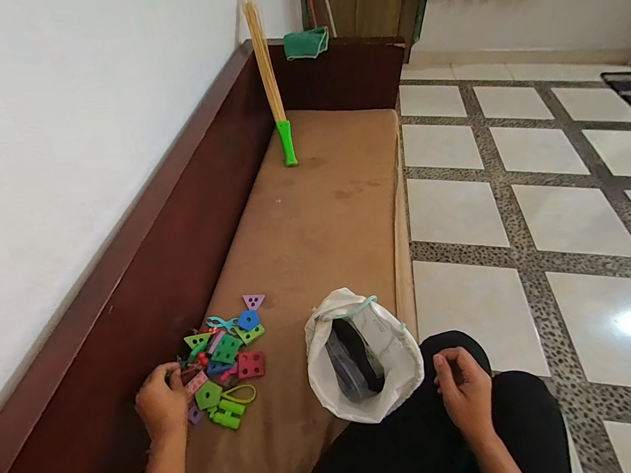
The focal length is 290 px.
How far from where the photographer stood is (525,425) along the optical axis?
54.2cm

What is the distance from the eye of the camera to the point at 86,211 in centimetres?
50.4

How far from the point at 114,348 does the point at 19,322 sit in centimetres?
12.6

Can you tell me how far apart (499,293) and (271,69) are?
1.20 metres

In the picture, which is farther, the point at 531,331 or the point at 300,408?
the point at 531,331

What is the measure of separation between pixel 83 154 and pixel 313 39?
35.99 inches

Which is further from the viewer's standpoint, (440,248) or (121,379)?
(440,248)

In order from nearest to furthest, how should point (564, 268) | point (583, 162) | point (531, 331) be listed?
point (531, 331) → point (564, 268) → point (583, 162)

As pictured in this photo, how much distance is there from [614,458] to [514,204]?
3.269 ft

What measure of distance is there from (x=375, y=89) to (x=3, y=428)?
1.29 m

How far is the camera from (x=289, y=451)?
54.2 centimetres

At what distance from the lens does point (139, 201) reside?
60.4cm

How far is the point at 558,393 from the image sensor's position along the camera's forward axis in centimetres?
89.8

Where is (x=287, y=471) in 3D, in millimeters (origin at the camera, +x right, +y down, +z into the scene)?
(-49, 423, 521)

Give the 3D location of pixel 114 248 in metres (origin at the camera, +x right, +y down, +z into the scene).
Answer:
(-0.367, 0.023, 0.539)

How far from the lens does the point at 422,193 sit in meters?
1.39

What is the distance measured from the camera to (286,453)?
21.23 inches

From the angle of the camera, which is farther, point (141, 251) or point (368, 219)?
point (368, 219)

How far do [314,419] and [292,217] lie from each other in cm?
52.9

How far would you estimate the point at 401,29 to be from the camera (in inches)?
88.77

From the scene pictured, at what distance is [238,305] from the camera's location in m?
0.72

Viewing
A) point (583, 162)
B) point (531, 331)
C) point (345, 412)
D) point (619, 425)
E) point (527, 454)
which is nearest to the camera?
point (345, 412)

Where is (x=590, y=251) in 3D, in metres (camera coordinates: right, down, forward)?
(1.239, 0.069, 1.305)
